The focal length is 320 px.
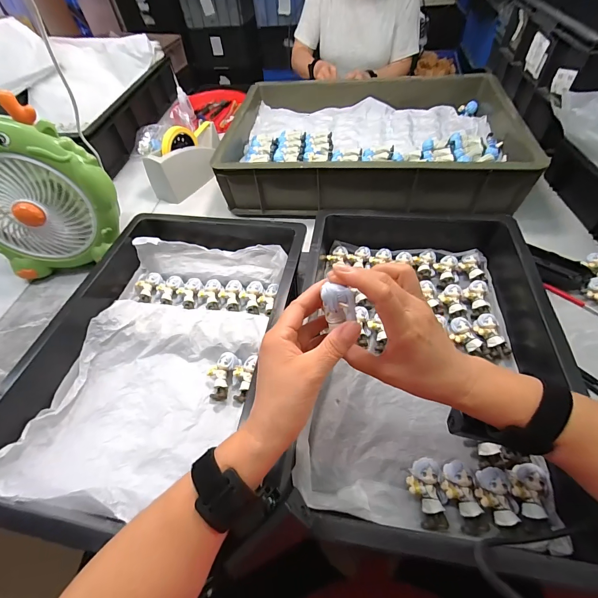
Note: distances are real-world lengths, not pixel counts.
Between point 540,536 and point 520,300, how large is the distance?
0.28 meters

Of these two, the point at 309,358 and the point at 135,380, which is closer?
the point at 309,358

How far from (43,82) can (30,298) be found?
0.71 m

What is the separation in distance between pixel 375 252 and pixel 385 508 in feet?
1.21

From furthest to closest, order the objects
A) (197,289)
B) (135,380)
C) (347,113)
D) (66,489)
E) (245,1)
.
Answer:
(245,1) → (347,113) → (197,289) → (135,380) → (66,489)

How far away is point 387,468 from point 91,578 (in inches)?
11.22

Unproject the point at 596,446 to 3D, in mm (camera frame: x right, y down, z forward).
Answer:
(222, 111, 236)

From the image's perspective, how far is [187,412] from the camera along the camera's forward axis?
15.93 inches

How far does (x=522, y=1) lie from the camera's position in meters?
0.66

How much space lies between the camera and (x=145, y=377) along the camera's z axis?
43.3cm

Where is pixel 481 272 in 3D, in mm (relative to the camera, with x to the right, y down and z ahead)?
(289, -42, 500)

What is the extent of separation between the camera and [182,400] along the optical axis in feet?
1.35

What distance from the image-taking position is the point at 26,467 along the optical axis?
361 mm

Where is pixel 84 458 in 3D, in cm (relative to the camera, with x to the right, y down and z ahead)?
(-25.6, 19.0, 37.6)

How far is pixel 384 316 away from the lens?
0.24 metres

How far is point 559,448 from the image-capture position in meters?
0.25

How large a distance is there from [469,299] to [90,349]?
0.56 m

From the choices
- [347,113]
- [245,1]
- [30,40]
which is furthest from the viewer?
[245,1]

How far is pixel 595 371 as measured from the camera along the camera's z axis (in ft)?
1.37

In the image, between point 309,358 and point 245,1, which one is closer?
point 309,358

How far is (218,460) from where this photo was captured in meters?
0.23

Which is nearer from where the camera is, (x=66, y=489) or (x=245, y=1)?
(x=66, y=489)

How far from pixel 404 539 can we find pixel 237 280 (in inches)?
15.33
